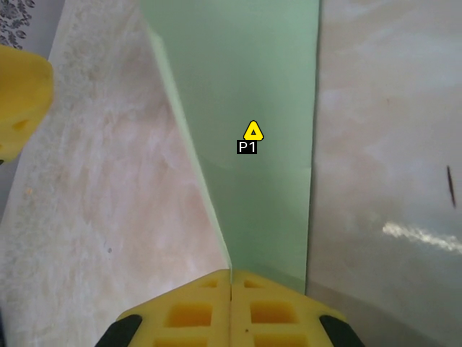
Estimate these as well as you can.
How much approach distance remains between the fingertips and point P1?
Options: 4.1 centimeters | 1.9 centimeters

4.1 centimeters

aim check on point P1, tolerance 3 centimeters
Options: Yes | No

No

